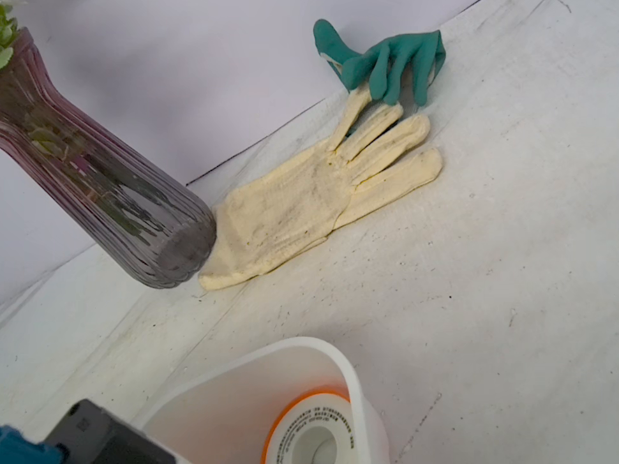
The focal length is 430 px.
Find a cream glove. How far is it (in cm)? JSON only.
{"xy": [279, 215], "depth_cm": 42.5}
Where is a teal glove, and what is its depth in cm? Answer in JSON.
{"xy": [381, 64], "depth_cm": 38.6}
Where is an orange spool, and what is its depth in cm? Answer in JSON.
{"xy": [309, 457], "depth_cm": 25.6}
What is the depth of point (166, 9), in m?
0.423
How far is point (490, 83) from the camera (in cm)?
39.3
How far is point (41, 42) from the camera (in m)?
0.422
